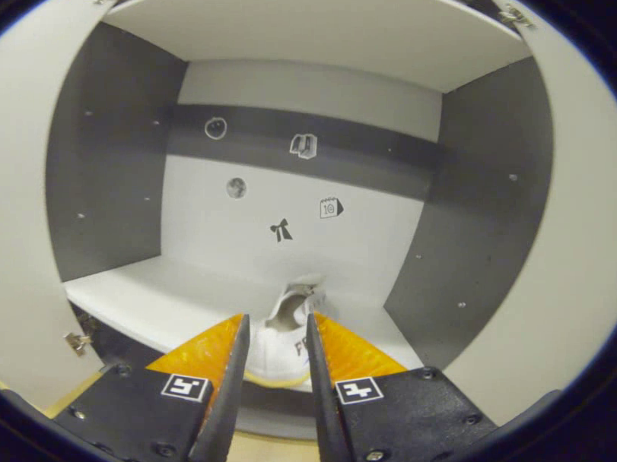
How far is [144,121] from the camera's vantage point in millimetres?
291

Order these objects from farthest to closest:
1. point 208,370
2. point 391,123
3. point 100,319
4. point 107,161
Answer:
point 391,123, point 107,161, point 100,319, point 208,370

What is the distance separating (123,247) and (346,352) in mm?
397

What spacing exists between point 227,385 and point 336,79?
1.472 ft

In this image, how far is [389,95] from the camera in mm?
334

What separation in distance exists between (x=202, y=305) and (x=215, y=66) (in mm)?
477

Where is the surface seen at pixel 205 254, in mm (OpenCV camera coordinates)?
(-204, 56, 450)

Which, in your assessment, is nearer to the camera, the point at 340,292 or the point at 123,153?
the point at 123,153

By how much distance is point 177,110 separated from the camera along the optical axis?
0.361 m

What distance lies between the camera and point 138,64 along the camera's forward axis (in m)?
0.211

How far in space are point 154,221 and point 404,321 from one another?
49.0 cm

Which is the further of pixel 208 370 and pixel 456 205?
pixel 456 205

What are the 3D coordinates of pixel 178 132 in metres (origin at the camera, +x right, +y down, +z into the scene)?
(-0.240, -0.211, 0.375)

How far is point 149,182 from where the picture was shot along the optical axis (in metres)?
0.361

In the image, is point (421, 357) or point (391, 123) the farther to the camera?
point (391, 123)

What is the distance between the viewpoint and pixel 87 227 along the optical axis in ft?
0.749

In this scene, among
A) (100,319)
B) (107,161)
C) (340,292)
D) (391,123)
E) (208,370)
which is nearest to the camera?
(208,370)

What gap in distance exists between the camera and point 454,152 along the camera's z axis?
0.286 metres

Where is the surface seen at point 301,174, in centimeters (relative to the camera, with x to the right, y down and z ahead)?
(-1.0, -10.5, 38.8)

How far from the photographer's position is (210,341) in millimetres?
104

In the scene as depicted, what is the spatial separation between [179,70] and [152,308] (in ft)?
1.556

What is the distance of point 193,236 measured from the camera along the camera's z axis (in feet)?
1.444

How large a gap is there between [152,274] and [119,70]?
1.258 feet
